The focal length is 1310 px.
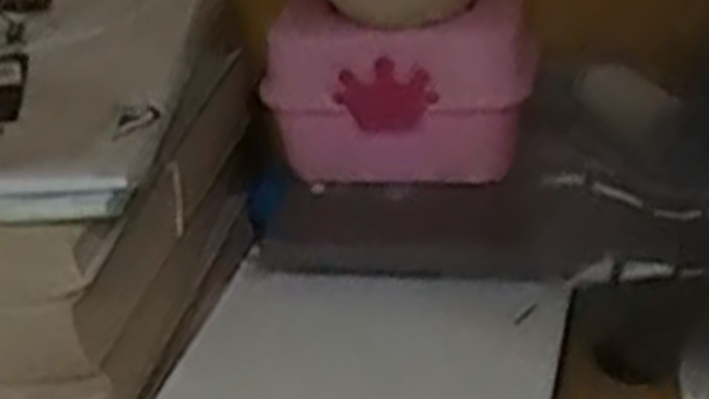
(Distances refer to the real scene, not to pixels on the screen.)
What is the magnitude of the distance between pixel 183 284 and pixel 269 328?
62 mm

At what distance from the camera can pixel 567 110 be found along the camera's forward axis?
0.892 meters

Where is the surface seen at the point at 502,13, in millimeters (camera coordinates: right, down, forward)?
(98, -123, 887)

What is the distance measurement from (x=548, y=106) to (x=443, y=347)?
0.724 ft

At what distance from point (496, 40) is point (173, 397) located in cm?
31.8

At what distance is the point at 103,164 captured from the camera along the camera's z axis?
2.161ft

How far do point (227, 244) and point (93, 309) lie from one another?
0.249 meters

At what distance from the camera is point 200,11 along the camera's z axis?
2.842 feet

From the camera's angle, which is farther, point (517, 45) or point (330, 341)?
point (517, 45)

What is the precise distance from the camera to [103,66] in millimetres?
775

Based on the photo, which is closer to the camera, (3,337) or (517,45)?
(3,337)

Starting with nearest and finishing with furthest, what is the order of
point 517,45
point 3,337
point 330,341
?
point 3,337, point 330,341, point 517,45

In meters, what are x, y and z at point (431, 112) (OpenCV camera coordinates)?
(0.049, -0.055, 0.847)

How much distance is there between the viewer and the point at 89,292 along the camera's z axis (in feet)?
2.128

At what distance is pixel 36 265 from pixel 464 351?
25.4cm

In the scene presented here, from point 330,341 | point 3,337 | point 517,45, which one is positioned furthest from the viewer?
point 517,45

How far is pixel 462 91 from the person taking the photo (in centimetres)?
84.3

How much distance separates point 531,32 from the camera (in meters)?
0.909

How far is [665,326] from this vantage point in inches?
30.26

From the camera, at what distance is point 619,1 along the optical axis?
3.656ft

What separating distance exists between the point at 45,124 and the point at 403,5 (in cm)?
25.9

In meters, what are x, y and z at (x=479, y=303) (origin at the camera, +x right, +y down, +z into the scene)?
(0.076, 0.063, 0.796)
